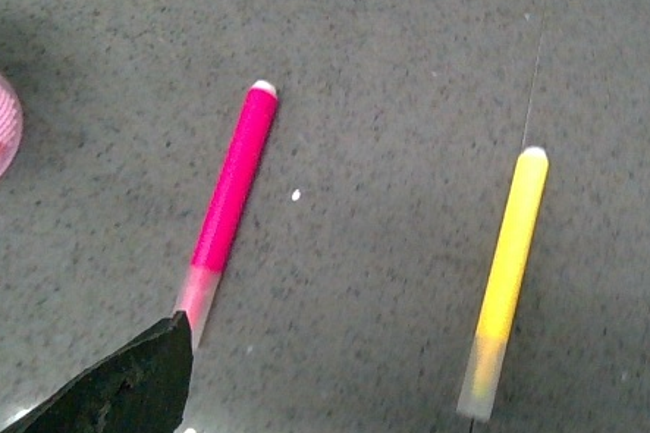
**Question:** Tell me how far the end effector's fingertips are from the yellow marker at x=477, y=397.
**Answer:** The gap is 171 millimeters.

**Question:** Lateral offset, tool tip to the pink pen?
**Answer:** Probably 79 millimeters to the left.

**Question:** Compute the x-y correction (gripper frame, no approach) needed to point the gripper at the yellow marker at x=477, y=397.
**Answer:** It's 34 millimeters to the right and 129 millimeters down in the gripper's frame.

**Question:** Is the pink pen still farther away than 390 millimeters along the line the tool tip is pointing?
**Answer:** no

